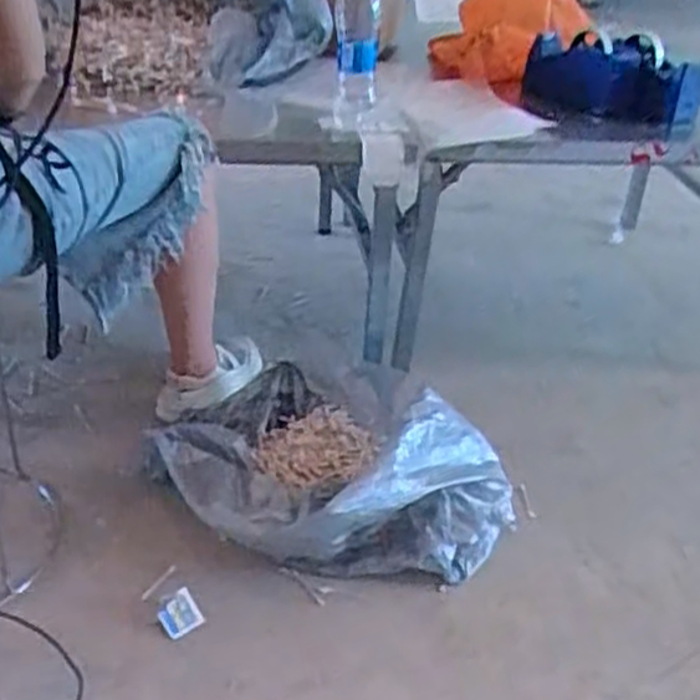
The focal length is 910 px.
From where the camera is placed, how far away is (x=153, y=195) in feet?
3.804

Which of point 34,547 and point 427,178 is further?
point 427,178

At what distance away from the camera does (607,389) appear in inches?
66.27

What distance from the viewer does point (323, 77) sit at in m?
1.560

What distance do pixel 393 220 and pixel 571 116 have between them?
0.349 m

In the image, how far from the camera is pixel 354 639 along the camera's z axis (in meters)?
1.145

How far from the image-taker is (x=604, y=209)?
228.4 centimetres

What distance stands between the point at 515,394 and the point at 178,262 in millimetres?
698

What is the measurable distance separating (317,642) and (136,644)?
225 millimetres

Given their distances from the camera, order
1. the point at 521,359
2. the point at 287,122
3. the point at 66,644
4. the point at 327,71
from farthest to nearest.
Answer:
the point at 521,359
the point at 327,71
the point at 287,122
the point at 66,644

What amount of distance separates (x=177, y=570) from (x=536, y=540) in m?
0.509

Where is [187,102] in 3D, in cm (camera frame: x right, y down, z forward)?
(-25.7, -38.9, 144.3)

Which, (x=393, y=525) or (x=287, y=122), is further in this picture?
(x=287, y=122)

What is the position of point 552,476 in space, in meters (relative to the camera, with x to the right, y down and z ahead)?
(0.326, 0.205, 1.481)

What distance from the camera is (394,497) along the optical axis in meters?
1.173

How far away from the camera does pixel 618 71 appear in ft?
5.114

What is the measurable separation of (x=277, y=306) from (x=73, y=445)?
0.599 m

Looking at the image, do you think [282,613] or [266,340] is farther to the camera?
[266,340]

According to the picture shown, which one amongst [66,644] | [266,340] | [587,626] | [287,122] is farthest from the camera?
[266,340]

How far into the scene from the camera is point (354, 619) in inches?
46.24

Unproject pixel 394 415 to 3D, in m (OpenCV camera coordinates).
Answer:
(0.066, 0.098, 1.362)

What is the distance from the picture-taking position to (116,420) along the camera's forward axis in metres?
1.540

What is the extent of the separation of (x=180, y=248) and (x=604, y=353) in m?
0.921
